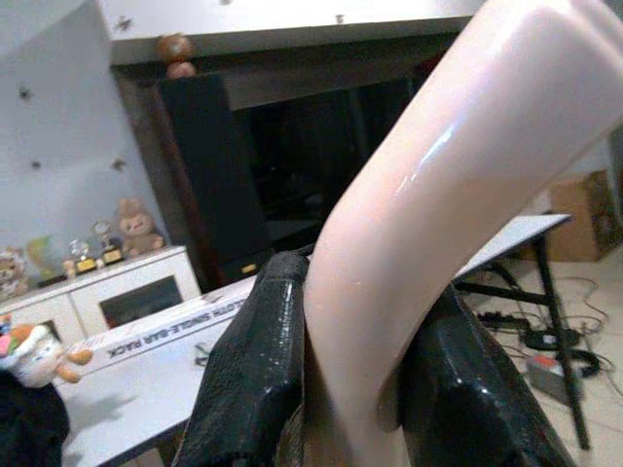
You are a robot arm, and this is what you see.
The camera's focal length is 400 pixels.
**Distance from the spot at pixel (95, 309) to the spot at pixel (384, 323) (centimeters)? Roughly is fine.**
130

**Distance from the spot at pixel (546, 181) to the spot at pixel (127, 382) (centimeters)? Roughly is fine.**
88

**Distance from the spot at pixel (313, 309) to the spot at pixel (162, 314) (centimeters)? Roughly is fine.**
102

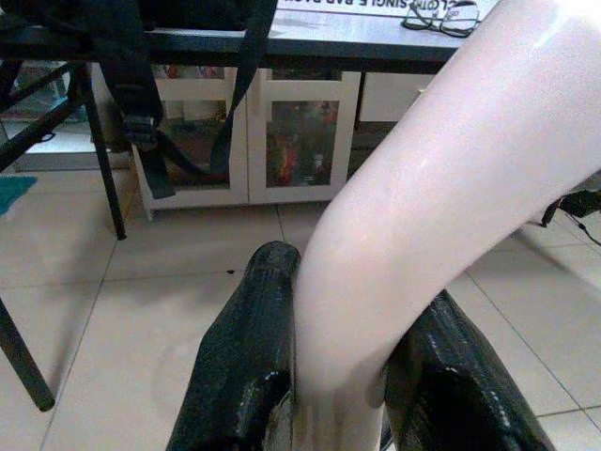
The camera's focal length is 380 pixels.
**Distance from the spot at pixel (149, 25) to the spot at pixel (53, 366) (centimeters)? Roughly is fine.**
76

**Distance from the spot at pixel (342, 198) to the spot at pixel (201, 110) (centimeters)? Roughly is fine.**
119

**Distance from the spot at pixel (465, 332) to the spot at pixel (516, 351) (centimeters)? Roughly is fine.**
99

